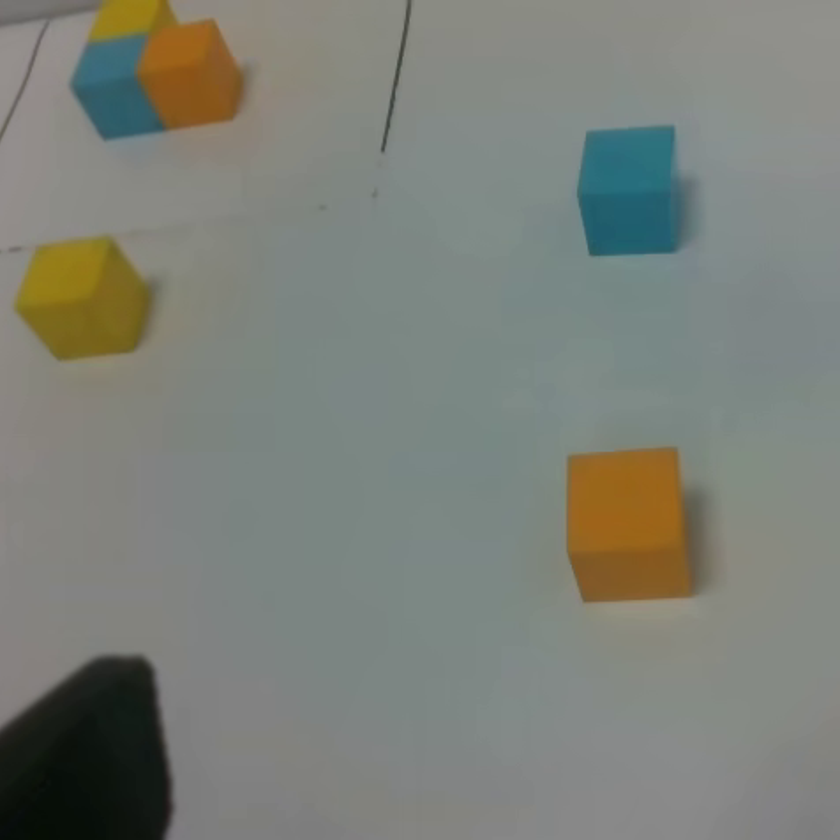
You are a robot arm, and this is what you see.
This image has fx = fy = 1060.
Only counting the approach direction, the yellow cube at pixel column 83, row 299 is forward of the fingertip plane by 37.2 cm.
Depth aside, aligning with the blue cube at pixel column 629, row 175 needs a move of 5.3 cm to the right and 0.0 cm up.
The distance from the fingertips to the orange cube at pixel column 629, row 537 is 24.2 cm.
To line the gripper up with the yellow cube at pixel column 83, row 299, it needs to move 19.0 cm to the left.
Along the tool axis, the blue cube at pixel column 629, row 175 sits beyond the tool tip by 36.7 cm.
